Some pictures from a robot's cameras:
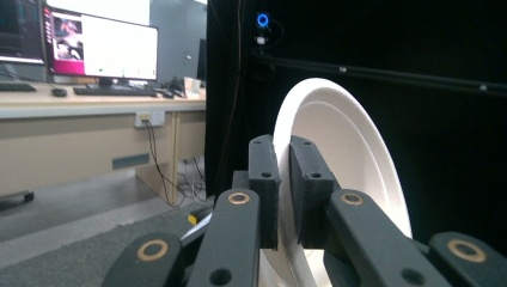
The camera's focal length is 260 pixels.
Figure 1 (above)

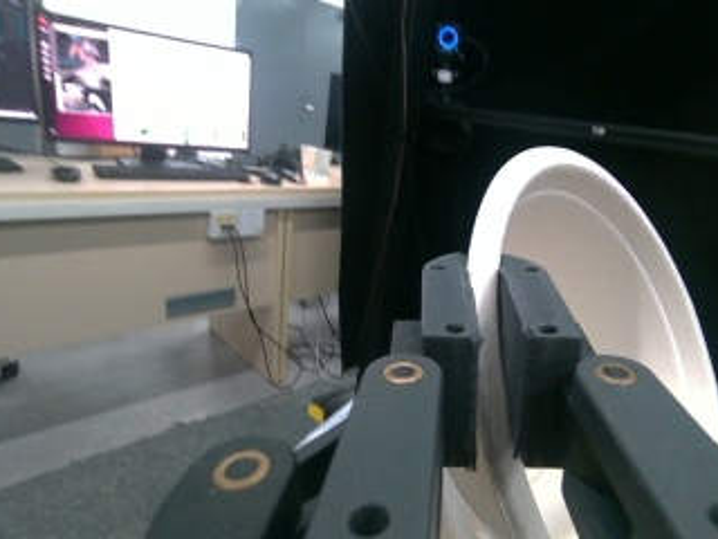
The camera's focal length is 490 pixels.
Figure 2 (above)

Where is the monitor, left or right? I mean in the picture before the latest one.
left
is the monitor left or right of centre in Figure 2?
left
